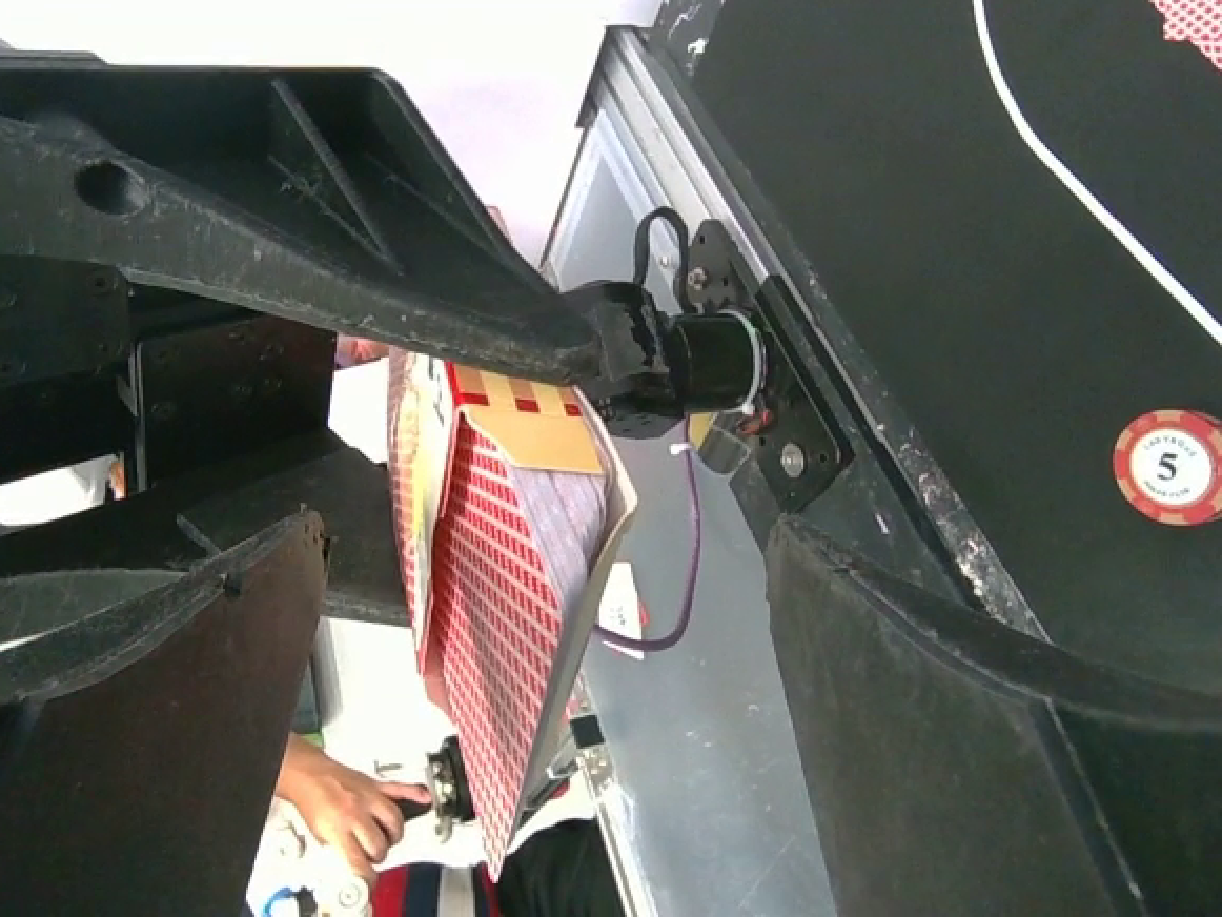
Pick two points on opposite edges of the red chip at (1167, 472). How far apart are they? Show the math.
Actual size ≈ 4.0 cm
Endpoints: (1167, 411), (1167, 524)
Apparent size = 524 − 411 = 113 px
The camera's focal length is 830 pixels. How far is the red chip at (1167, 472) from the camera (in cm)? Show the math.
Distance from the camera = focal length × actual size ÷ apparent size = 830 × 4.0 ÷ 113 = 29.4 cm
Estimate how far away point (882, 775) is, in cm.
9.6
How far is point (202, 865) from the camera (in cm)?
9.7
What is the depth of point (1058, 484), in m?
0.337
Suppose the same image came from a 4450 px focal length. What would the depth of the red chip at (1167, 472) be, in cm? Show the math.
Distance from the camera = focal length × actual size ÷ apparent size = 4450 × 4.0 ÷ 113 = 157.5 cm
